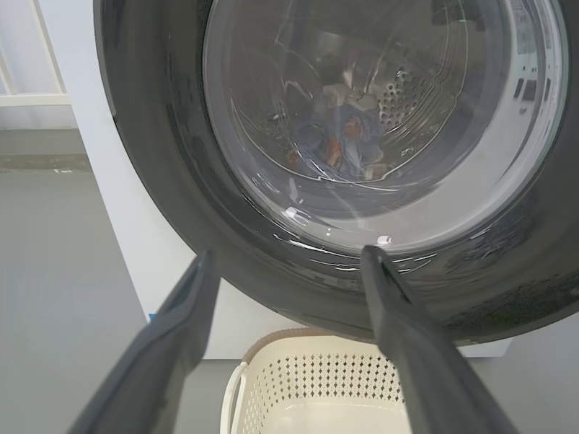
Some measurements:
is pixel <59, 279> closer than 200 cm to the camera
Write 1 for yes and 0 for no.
1
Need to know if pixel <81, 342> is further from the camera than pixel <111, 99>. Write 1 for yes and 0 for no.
1
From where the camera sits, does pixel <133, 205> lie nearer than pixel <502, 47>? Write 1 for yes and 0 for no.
0
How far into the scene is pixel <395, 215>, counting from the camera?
About 42.1 cm from the camera.
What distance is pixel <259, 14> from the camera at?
The depth is 30.8 cm.
